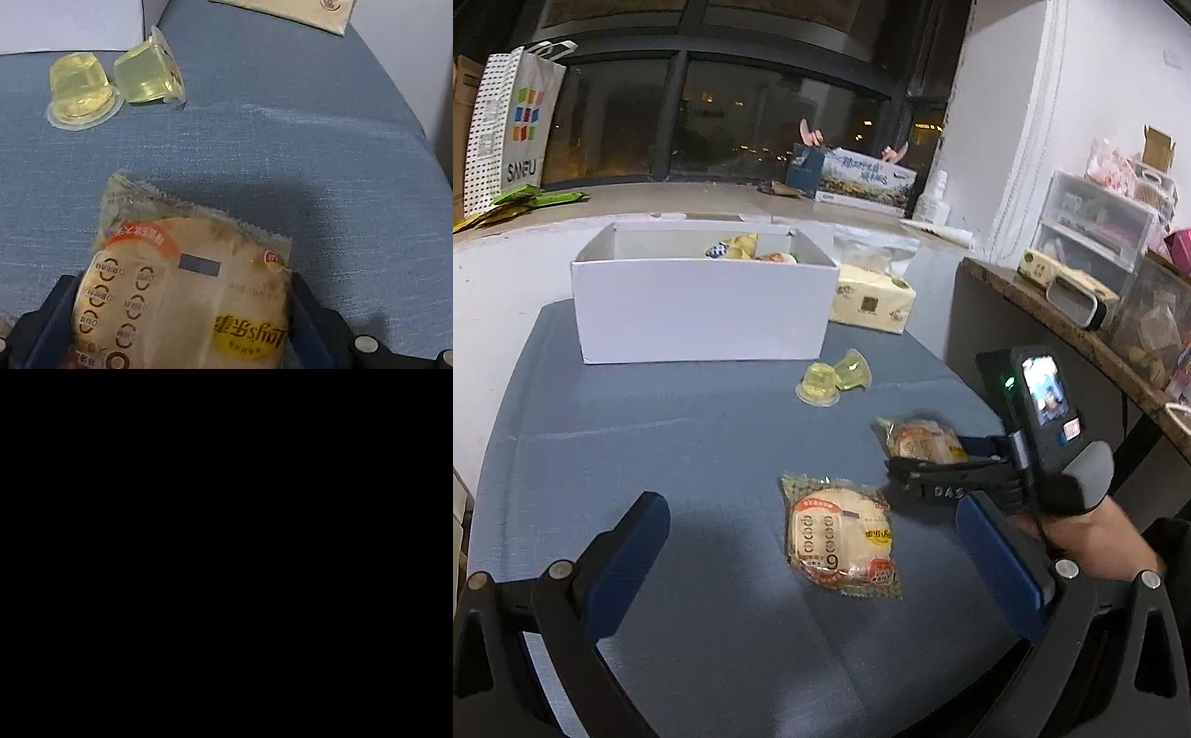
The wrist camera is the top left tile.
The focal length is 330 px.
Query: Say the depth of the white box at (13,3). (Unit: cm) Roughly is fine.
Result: 17 centimetres
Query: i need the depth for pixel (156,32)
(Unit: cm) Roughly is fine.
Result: 16 centimetres
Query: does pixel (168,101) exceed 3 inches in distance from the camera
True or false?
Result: true
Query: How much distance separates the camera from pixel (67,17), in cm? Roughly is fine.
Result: 19 centimetres
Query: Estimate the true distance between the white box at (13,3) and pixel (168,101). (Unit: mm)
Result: 142 millimetres
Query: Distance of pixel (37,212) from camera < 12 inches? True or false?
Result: true
